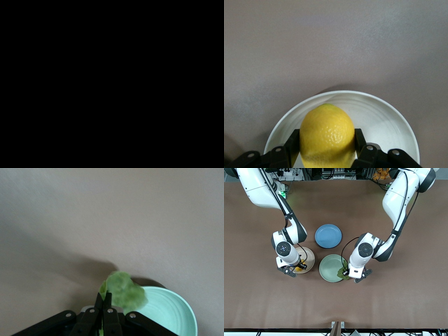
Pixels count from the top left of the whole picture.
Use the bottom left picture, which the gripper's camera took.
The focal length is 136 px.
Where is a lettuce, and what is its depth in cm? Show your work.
Pixel: (124, 290)
Opposite edges: (107, 277), (138, 308)
Apparent size = sqrt((138 - 107)**2 + (308 - 277)**2) = 44 px
Actual size ~ 6.0 cm
Distance from the camera = focal length * actual size / apparent size = 136 * 6.0 / 44 = 18.5 cm
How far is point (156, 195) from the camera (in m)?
0.203
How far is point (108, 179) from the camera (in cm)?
18.7
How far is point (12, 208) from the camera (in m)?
0.170
